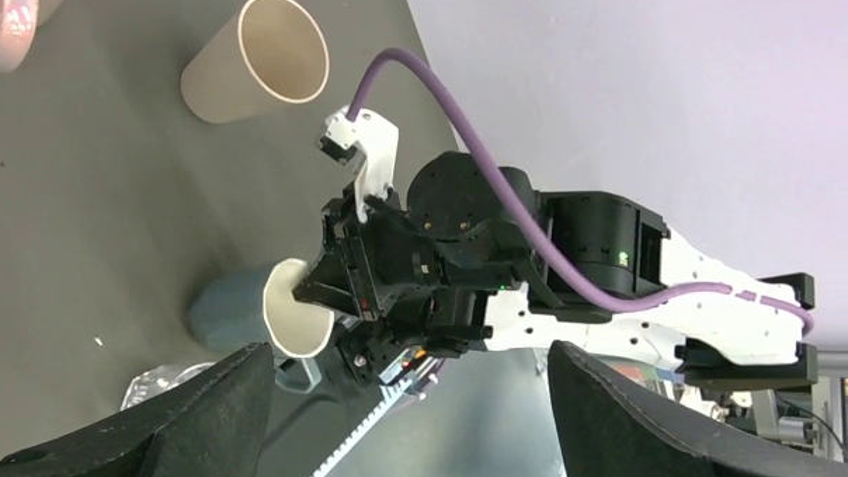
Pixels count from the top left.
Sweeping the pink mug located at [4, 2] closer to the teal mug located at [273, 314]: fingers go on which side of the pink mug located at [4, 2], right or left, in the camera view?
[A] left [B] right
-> [A]
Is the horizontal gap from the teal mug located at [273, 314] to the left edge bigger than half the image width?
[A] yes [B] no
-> [B]
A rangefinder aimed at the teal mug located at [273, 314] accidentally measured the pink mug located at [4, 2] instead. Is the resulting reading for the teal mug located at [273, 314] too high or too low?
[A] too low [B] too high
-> [A]
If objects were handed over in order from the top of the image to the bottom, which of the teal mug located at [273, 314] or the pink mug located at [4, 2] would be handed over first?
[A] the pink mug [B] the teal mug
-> [A]
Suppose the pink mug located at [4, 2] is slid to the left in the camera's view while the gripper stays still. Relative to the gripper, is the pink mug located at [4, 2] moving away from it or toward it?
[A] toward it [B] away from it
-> [B]
